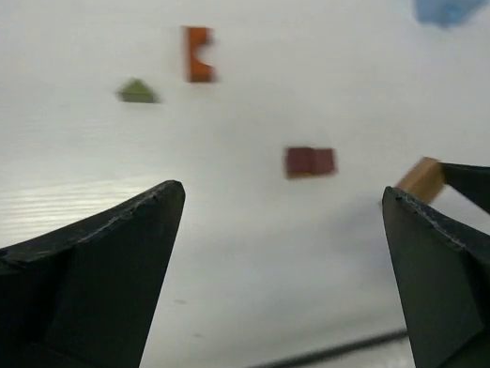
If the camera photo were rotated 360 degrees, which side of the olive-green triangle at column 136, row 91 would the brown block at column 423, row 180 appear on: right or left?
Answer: Right
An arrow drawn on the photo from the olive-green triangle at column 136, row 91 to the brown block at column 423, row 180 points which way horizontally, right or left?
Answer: Right
